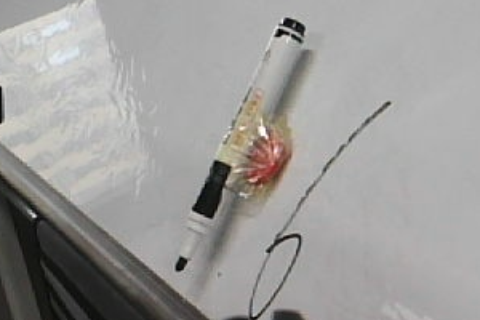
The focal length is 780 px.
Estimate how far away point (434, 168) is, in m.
0.328
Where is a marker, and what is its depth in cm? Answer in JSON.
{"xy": [277, 66], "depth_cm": 39.8}
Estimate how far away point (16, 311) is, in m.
1.078
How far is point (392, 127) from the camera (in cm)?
35.2
